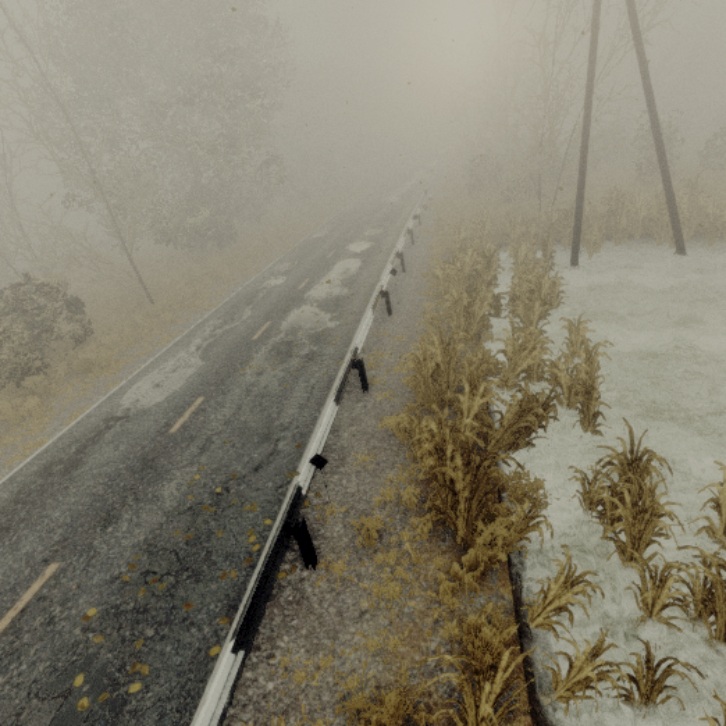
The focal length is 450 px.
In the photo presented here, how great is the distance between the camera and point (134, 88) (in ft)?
76.7

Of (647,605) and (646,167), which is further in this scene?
(646,167)

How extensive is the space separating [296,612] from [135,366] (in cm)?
1207

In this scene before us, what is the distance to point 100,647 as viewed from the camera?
6177 mm

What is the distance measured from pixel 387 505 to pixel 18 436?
10937 millimetres

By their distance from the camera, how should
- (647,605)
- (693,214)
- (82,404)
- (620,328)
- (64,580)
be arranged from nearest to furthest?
(647,605) → (64,580) → (620,328) → (82,404) → (693,214)

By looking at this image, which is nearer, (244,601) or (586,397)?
(244,601)

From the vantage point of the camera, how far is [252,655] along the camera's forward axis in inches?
232

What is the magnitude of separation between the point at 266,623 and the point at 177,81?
29.1 metres

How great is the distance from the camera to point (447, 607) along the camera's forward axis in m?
5.96

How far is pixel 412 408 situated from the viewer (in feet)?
33.1

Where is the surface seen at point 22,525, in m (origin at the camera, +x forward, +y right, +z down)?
(8.72, -6.49, 3.08)

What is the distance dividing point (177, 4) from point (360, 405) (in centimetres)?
2753

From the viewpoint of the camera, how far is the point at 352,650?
577 centimetres

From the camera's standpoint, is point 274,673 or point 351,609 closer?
point 274,673

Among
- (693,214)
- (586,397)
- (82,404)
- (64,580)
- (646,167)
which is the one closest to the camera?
(64,580)

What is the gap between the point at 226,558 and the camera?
7.18 meters

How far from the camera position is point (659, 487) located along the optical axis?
7.80 meters

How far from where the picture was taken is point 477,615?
550 cm

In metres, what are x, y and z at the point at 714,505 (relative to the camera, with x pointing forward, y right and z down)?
(6.61, 5.22, 2.11)

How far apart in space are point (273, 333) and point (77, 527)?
835 centimetres

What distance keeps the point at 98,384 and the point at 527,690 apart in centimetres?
1462
